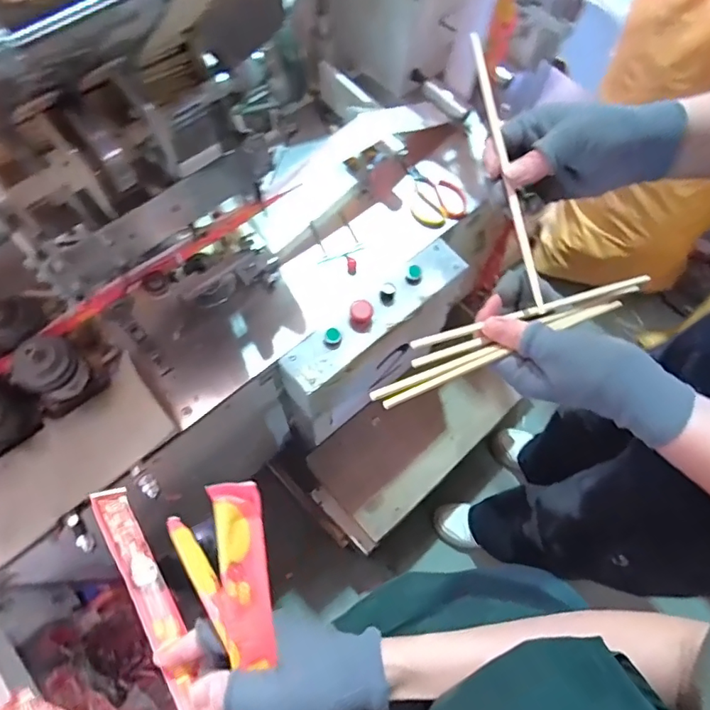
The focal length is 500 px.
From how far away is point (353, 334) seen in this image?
0.807 m

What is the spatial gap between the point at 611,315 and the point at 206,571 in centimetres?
149.9

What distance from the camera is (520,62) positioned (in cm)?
100.2

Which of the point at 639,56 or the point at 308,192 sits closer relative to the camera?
the point at 308,192

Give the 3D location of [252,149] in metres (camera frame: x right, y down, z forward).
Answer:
(-0.125, -0.251, 0.611)

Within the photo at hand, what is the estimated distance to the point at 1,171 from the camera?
0.523 meters

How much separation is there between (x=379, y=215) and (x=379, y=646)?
72.6 cm

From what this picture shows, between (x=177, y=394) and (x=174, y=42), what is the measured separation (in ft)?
1.519

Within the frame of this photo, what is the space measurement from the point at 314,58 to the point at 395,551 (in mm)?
1119

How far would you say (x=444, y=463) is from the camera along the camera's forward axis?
114.2cm

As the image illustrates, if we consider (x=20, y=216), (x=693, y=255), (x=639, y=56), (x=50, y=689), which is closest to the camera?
(x=20, y=216)

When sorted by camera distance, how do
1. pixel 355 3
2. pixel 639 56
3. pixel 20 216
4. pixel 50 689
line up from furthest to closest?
1. pixel 639 56
2. pixel 355 3
3. pixel 50 689
4. pixel 20 216

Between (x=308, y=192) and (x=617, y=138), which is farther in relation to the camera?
(x=308, y=192)

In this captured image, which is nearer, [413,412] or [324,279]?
[324,279]

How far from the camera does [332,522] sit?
1144 millimetres

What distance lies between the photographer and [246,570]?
1.055 feet

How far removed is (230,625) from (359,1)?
1.013 metres

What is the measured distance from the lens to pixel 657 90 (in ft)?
3.641

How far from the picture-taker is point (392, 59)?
0.966 metres

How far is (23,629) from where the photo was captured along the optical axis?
2.489ft

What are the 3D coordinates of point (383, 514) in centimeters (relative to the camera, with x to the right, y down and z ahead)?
(6.2, 34.3, 107.7)

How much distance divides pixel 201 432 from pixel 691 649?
0.869 meters

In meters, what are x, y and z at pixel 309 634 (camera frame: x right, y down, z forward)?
(-0.029, 0.181, 0.324)
